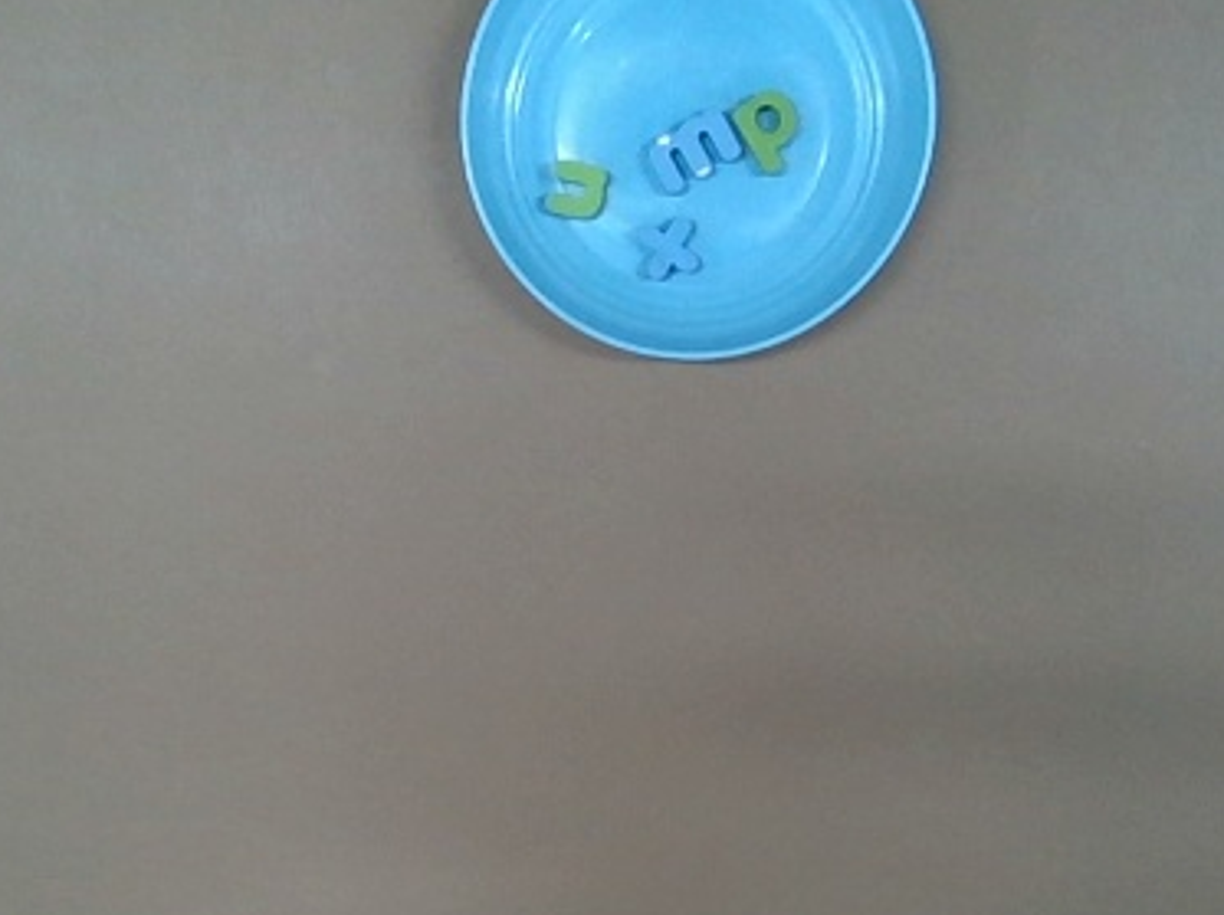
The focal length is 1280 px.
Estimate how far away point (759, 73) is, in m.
0.548
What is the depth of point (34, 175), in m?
0.574
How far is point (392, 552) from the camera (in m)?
0.601
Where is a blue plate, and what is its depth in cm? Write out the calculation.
Location: (703, 103)
Edge pixels: (464, 114), (936, 114)
Size in pixels = 936 - 464 = 472 px
Actual size ≈ 19.9 cm
Depth = focal length × actual size / size in pixels = 1280 × 19.9 / 472 = 54.0 cm
